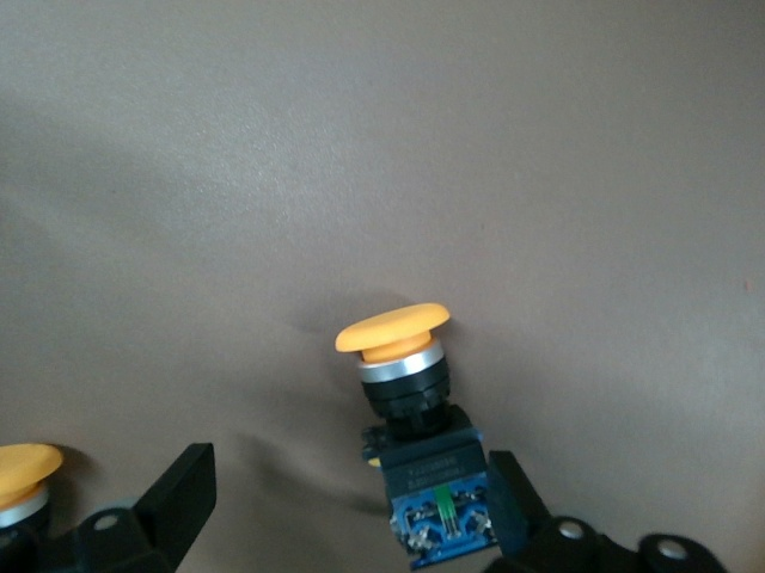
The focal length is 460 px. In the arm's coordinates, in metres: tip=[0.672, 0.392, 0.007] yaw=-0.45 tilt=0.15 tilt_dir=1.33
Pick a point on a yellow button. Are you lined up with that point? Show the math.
Yellow button: at (395, 334)
Going straight down, the gripper lands at: (357, 447)
Gap right in the image: about 0.014 m
Gap up in the image: about 0.045 m
Image right, in the arm's axes = (cos(yaw), sin(yaw)) = (cos(-0.45), sin(-0.45)) = (0.900, -0.435)
Image up, in the arm's axes = (-sin(yaw), cos(yaw)) = (0.435, 0.900)
Move = gap right * image right + gap up * image up = 0.014 * (0.900, -0.435) + 0.045 * (0.435, 0.900) = (0.032, 0.034) m
Target = tip + move = (0.672, 0.392) + (0.032, 0.034) = (0.704, 0.426) m
Length of the move = sqrt(0.032^2 + 0.034^2) = 0.047 m
Lined up (within 0.02 m)? 0.047 >= 0.02, so no
